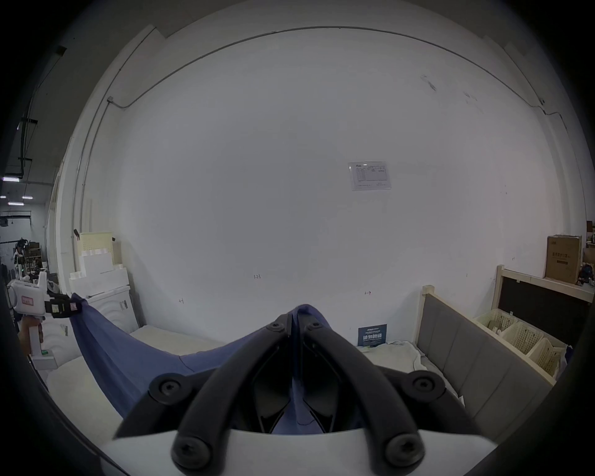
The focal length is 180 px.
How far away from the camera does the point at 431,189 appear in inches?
32.21

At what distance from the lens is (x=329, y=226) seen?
90.7cm

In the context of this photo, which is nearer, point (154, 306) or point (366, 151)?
point (366, 151)

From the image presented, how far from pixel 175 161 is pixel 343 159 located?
1.172m

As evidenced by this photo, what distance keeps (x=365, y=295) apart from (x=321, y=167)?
0.738 metres

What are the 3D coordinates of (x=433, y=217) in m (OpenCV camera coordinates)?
(0.783, -0.124, 0.824)

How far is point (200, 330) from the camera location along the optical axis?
103.9 cm

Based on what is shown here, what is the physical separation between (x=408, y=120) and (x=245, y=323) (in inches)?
64.82

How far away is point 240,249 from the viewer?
975 millimetres

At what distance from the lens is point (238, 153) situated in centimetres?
95.8

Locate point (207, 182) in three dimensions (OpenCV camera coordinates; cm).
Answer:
(-57.2, -35.6, 99.0)

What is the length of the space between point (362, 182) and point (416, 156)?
1.338ft

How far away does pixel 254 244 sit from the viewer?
96.2cm

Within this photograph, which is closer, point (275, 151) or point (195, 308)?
point (275, 151)

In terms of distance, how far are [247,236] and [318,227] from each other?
0.395 meters

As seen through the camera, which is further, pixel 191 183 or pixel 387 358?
pixel 191 183

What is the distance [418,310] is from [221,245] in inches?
48.62

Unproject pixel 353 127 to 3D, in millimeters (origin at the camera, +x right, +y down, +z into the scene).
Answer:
(322, -649, 866)

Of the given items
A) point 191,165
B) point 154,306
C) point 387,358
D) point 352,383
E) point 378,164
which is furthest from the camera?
point 154,306

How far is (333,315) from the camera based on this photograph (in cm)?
91.7

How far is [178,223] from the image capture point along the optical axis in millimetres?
1032

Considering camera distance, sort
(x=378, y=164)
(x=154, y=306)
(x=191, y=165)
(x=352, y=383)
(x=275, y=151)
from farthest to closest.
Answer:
(x=154, y=306) > (x=191, y=165) > (x=275, y=151) > (x=378, y=164) > (x=352, y=383)

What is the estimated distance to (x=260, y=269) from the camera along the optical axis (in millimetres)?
962
